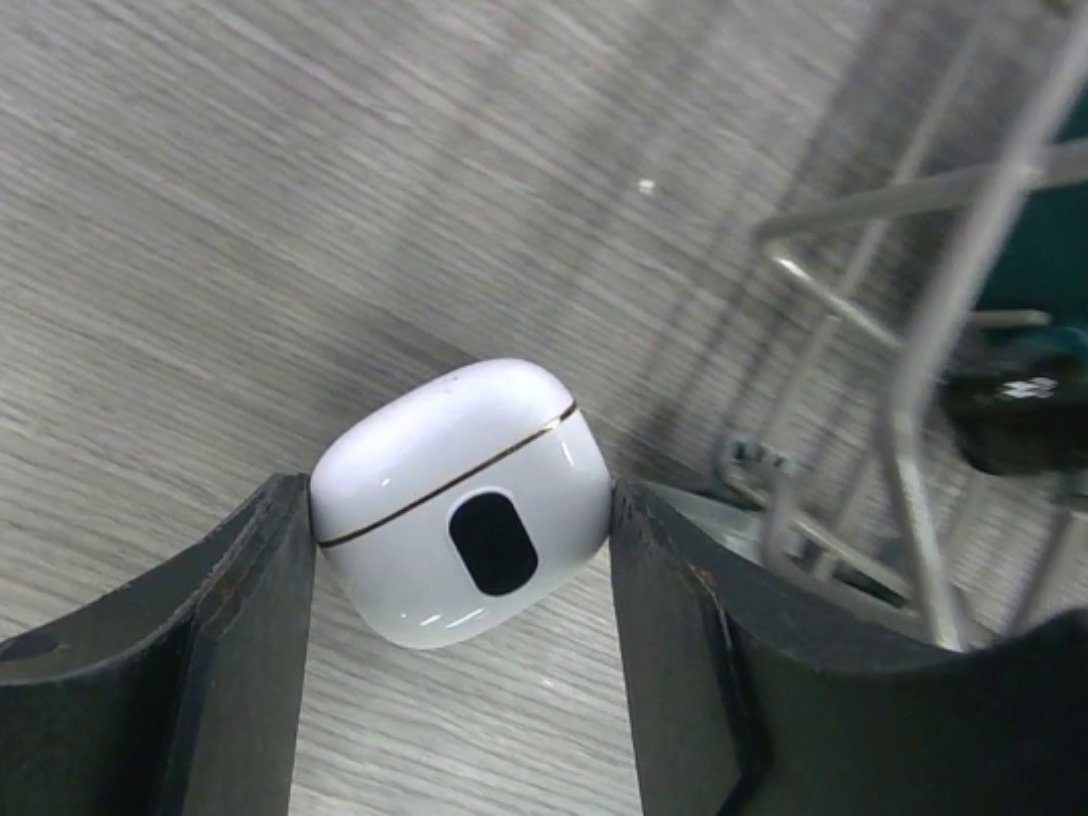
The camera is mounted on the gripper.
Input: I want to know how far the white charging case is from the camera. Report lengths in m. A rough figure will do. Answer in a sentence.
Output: From where the picture was taken, the white charging case is about 0.13 meters away.
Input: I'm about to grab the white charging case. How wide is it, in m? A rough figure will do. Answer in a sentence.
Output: Width-wise, the white charging case comes in at 0.05 meters.
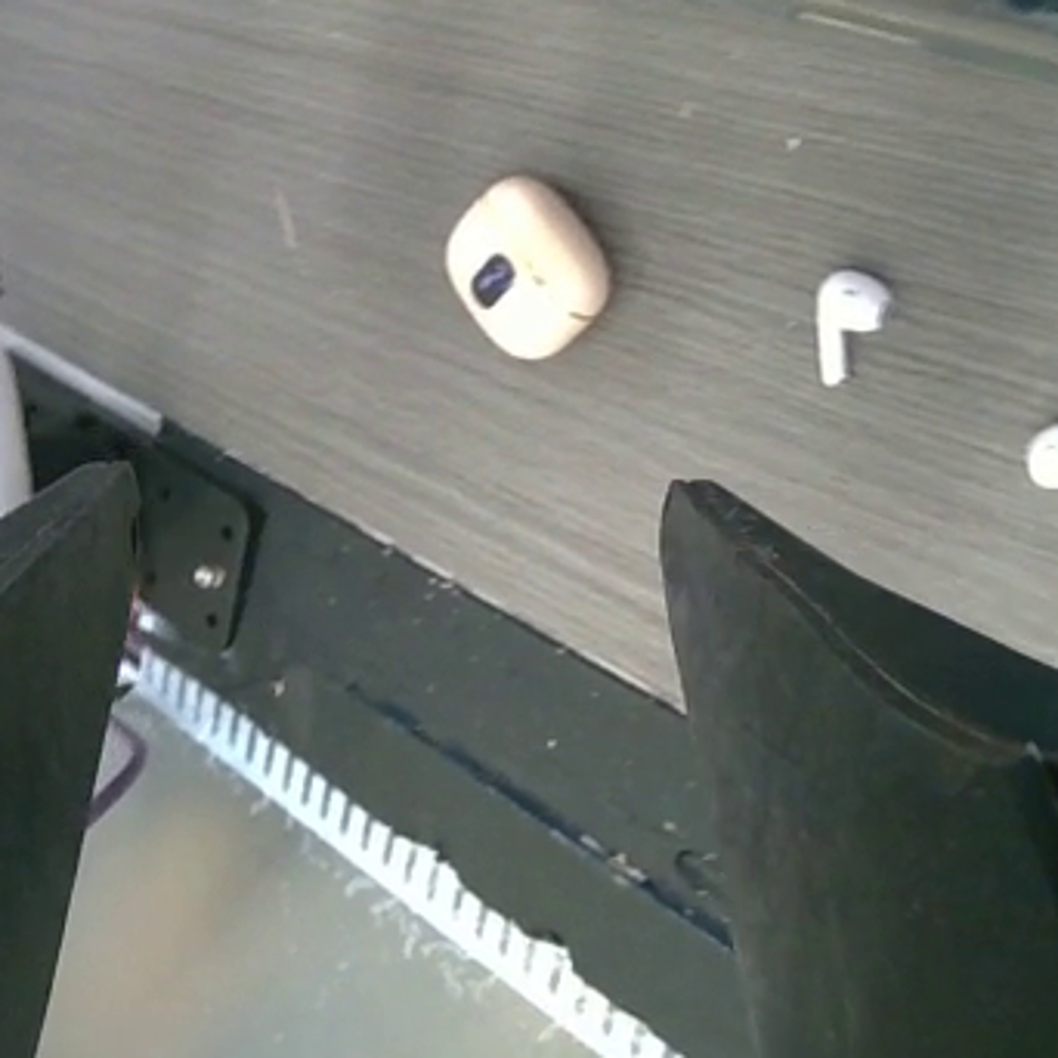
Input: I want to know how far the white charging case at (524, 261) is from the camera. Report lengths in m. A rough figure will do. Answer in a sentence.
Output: From where the picture was taken, the white charging case at (524, 261) is about 0.36 meters away.
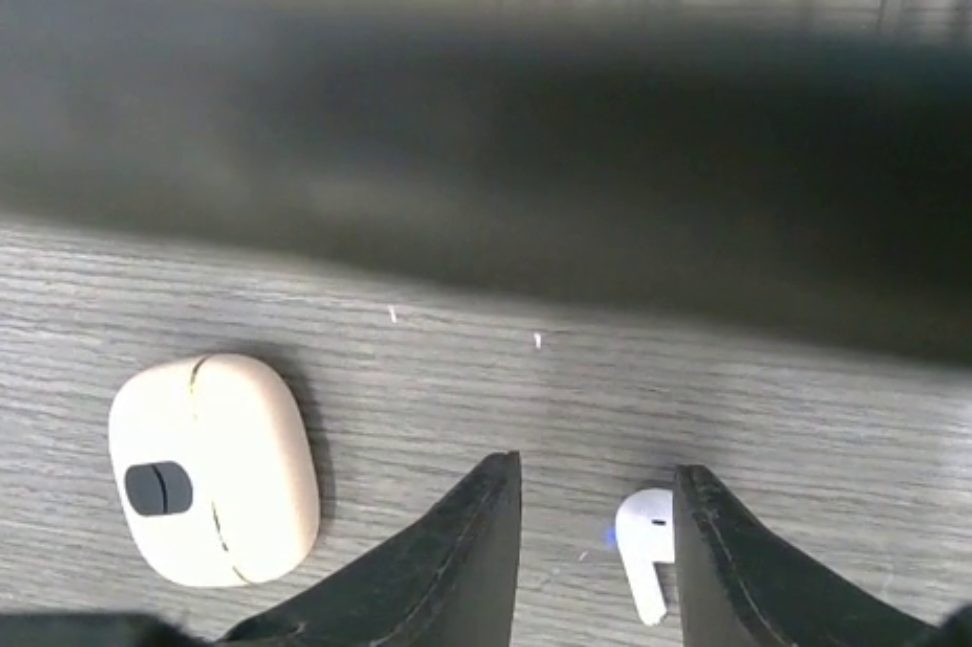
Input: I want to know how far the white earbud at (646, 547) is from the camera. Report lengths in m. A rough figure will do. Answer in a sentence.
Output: From where the picture was taken, the white earbud at (646, 547) is about 0.17 meters away.
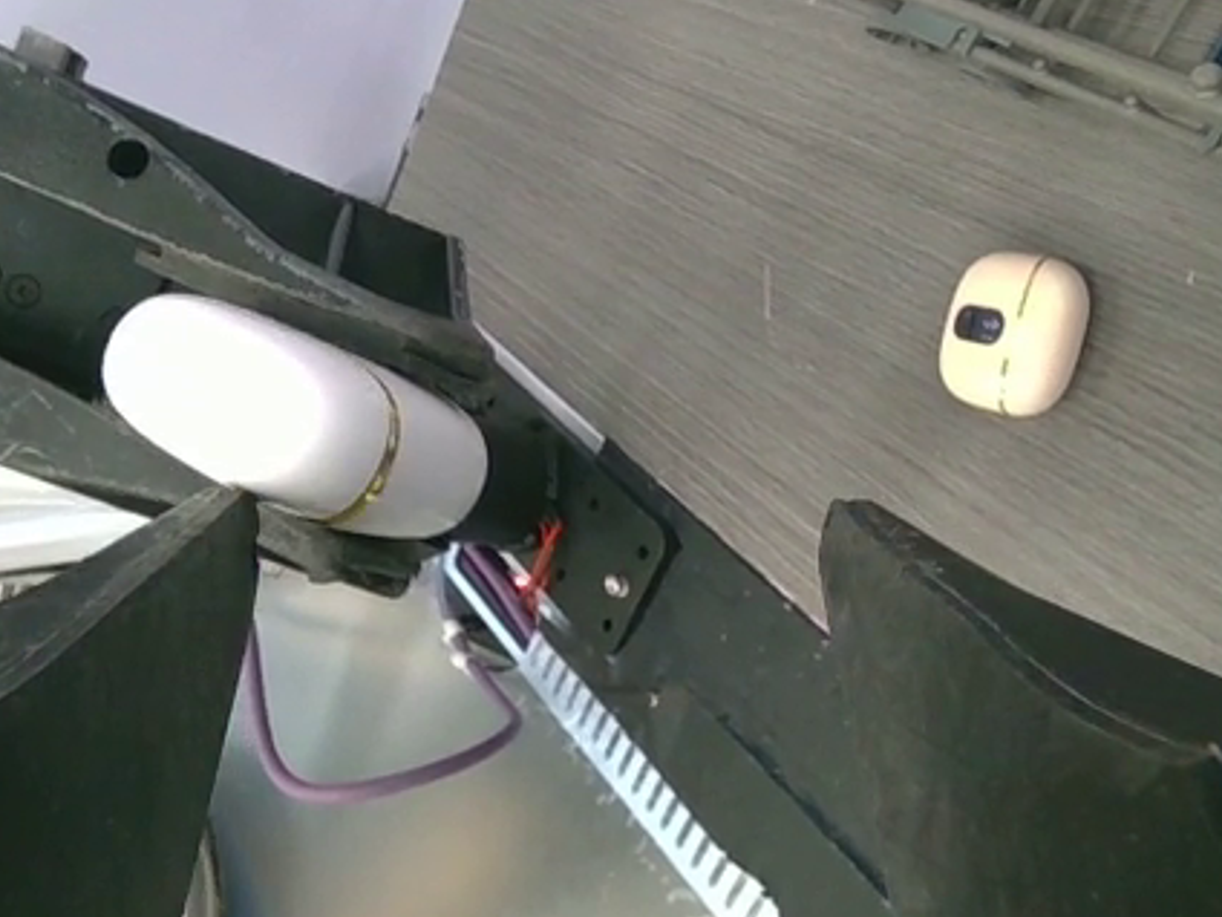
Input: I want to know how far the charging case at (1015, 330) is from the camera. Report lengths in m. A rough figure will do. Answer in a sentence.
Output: From where the picture was taken, the charging case at (1015, 330) is about 0.36 meters away.
